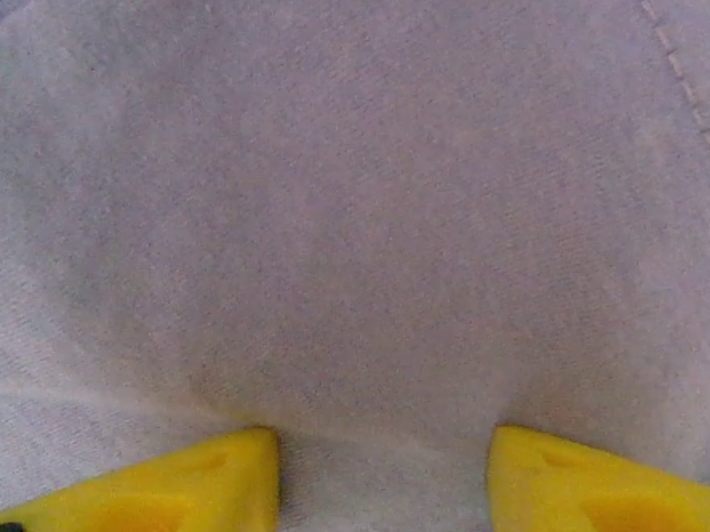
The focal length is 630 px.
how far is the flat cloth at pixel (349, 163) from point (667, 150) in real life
Around 0.039 m, point to point.
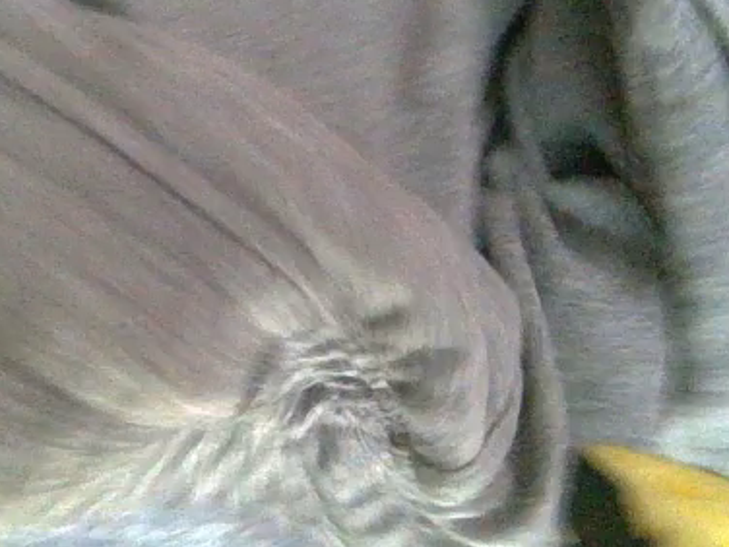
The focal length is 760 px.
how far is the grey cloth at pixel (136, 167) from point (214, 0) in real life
Around 0.055 m, point to point.
